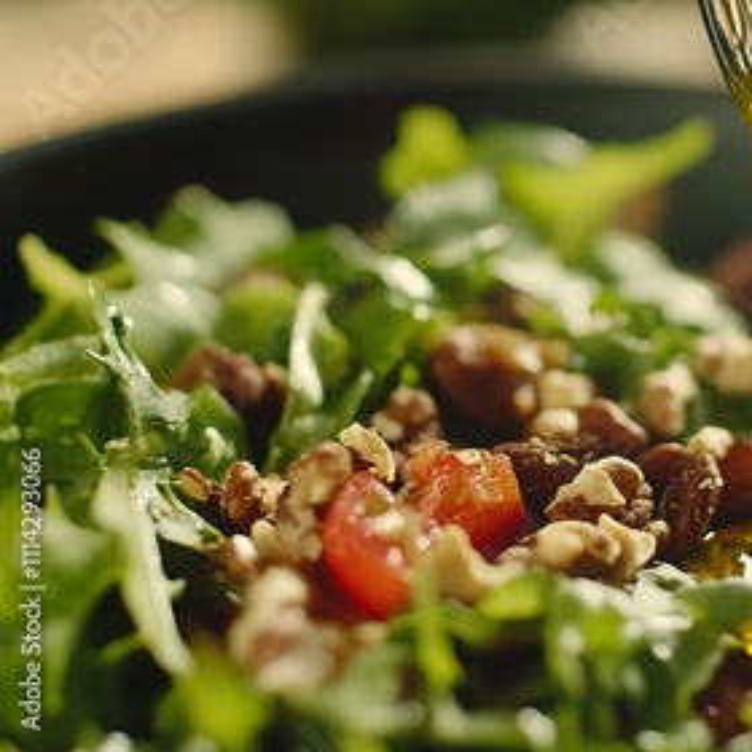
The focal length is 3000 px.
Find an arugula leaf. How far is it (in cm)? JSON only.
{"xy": [141, 562], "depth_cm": 37.2}
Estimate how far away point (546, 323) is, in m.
0.483
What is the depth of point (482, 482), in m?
0.407
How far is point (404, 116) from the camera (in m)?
0.534
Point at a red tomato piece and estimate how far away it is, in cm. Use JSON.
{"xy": [366, 546], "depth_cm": 38.4}
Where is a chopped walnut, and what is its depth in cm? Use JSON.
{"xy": [586, 549], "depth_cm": 39.6}
